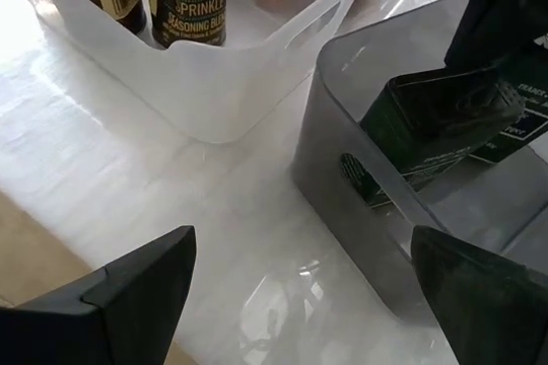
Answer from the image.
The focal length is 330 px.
**Question:** pointing line of jaws within 15 millimeters of the grey tray at [356, 152]
**Answer:** no

**Question:** Quick check: fingertips to the grey tray at [356, 152], along the approach axis, how far? A rough figure will do. Tell me briefly.
**Answer:** 29 millimeters more.

